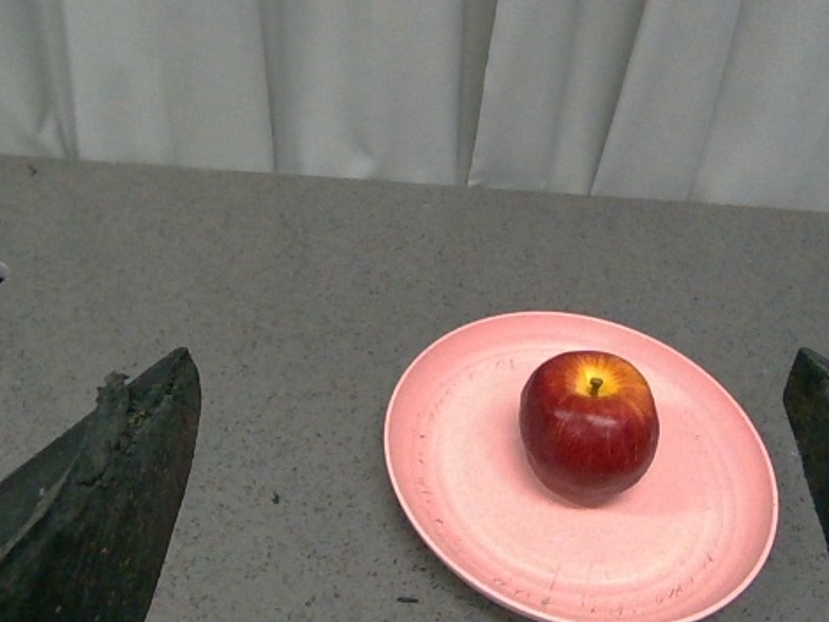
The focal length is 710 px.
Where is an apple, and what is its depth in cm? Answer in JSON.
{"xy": [590, 425], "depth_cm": 36.7}
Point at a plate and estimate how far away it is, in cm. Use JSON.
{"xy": [459, 488], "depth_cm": 40.5}
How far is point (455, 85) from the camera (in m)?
0.665
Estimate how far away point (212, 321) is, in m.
0.527
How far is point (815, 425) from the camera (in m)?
0.092
